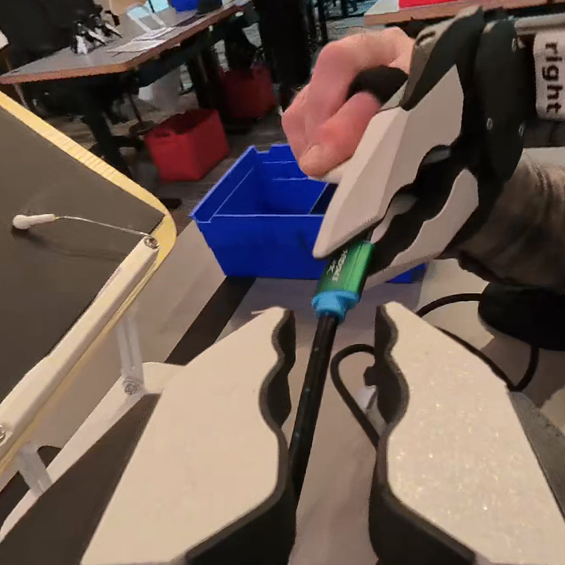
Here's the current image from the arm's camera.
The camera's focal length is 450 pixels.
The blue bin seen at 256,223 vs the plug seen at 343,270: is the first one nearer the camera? no
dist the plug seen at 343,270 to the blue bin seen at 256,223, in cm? Best guess: 41.9 centimeters.
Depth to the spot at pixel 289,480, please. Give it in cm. Approximately 7.3 centimeters.
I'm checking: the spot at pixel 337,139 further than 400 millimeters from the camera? no
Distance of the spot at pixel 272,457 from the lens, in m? Maybe 0.075 meters.
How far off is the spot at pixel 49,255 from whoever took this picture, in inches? Roughly 14.3 inches.
